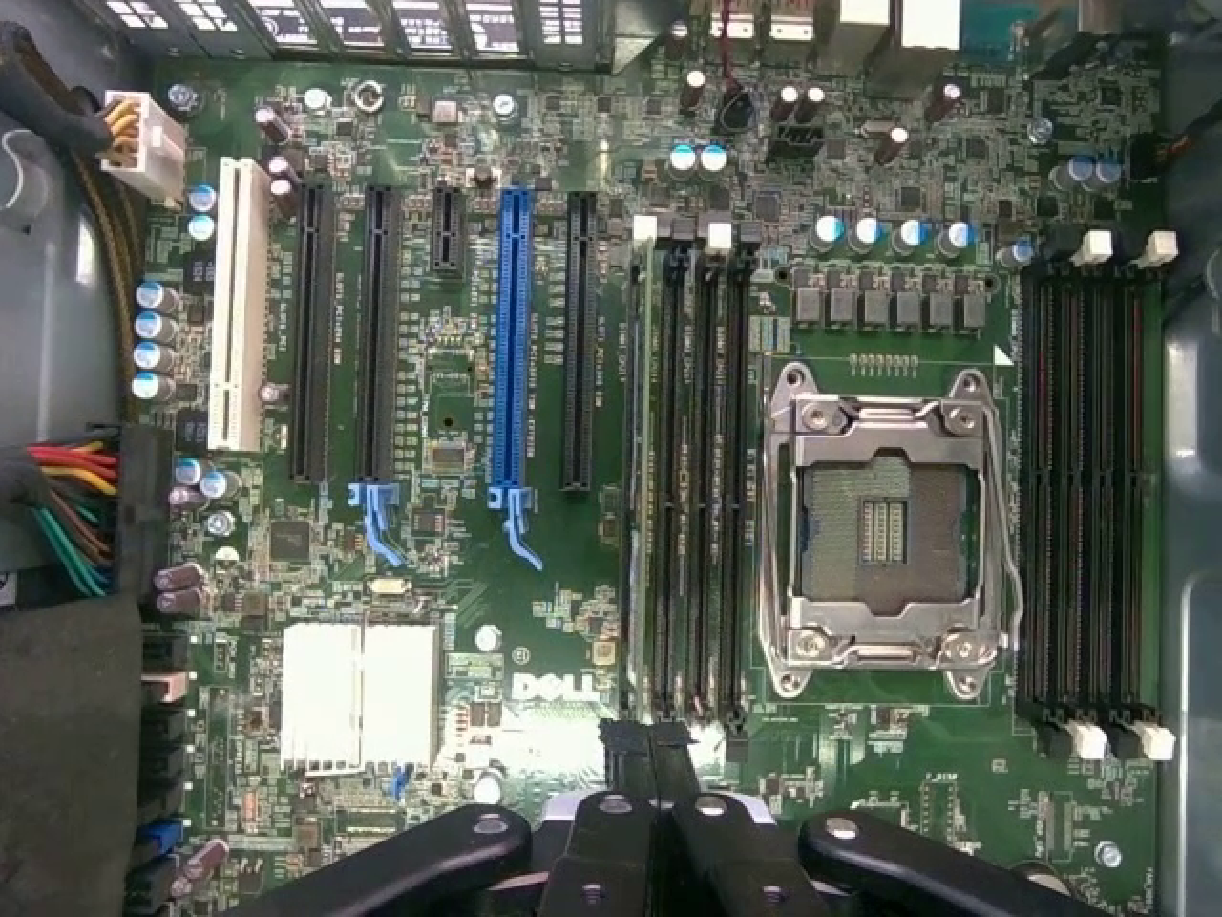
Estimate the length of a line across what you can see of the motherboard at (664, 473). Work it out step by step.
Actual size ≈ 30.3 cm
Edge pixels: (176, 473), (1156, 473)
Apparent size = 1156 − 176 = 980 px
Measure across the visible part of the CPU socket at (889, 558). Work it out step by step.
Actual size ≈ 8.3 cm
Edge pixels: (887, 669), (893, 398)
Apparent size = √((893 − 887)² + (669 − 398)²) = 271 px
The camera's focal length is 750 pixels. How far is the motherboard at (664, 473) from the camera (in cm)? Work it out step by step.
Distance = focal length × actual size / apparent size = 750 × 30.3 / 980 = 23.2 cm
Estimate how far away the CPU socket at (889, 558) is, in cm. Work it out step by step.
Distance = focal length × actual size / apparent size = 750 × 8.3 / 271 = 23.0 cm
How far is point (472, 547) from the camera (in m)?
0.231
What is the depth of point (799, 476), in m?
0.230
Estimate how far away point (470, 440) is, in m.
0.232
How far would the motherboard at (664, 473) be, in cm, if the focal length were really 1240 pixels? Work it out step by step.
Distance = focal length × actual size / apparent size = 1240 × 30.3 / 980 = 38.3 cm
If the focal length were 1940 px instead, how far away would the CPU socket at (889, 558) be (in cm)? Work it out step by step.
Distance = focal length × actual size / apparent size = 1940 × 8.3 / 271 = 59.4 cm
